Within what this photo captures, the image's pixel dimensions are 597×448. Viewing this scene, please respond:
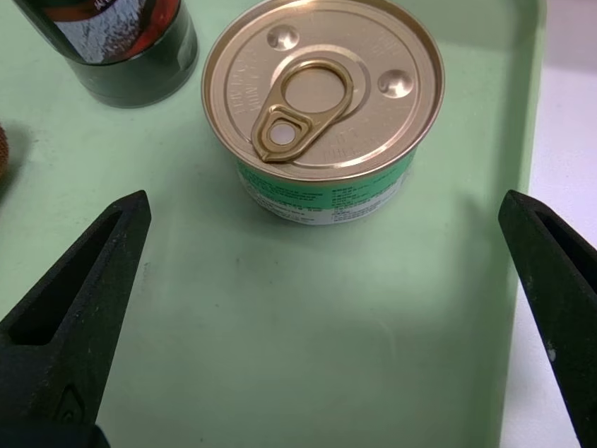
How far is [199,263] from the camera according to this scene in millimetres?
147

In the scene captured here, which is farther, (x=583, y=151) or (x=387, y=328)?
(x=583, y=151)

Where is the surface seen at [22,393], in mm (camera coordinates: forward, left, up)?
(63, 39, -24)

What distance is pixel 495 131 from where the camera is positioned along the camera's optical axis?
0.160m

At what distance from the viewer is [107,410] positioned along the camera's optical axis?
13.1 centimetres

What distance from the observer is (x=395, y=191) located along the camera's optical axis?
0.149m

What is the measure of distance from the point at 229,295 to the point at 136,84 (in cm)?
8.1

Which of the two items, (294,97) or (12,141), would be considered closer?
(294,97)

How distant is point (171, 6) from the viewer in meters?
0.148

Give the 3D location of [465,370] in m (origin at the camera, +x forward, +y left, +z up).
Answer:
(0.131, -0.047, -0.042)

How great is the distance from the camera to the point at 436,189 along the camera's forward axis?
0.503 feet

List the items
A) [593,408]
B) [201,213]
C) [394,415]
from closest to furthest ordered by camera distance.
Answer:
[593,408], [394,415], [201,213]

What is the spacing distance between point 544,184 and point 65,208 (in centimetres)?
16.4

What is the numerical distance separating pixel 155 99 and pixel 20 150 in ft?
0.176

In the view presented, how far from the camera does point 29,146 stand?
167mm

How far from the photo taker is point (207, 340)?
0.451 ft

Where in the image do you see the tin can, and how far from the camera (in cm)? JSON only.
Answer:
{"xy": [322, 109], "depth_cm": 12.6}

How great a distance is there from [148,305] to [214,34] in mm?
111
